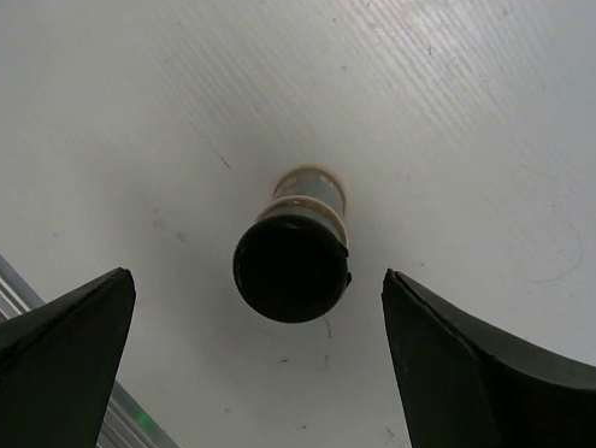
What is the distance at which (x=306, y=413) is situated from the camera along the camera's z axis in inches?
12.07

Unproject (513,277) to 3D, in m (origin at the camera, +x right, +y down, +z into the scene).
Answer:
(0.120, 0.030, 0.267)

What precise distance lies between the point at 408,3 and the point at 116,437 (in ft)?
1.08

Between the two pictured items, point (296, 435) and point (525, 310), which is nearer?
point (525, 310)

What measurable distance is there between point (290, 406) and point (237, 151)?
168mm

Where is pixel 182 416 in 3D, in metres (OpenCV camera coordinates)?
(-0.079, 0.131, 0.316)

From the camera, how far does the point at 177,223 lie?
27.5 cm

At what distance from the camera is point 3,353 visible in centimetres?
7.9

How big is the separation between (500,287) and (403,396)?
0.552 feet

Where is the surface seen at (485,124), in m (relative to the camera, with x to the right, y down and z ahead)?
(0.096, -0.051, 0.244)

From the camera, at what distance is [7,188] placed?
278 mm

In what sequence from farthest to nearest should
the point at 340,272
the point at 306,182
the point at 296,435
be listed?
the point at 296,435, the point at 306,182, the point at 340,272

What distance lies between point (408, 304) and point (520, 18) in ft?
0.58

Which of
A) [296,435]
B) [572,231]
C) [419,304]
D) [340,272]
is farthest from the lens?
[296,435]

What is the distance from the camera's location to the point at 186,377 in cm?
30.6

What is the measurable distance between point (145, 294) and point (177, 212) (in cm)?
6.0

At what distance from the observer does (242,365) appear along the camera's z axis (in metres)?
0.30

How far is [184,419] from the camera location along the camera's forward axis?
31.7 cm

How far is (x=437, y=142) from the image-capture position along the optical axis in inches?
9.79

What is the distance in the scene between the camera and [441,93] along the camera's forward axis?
242 millimetres

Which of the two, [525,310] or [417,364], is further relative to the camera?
[525,310]

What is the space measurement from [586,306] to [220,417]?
23.4 cm

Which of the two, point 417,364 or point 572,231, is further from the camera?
point 572,231
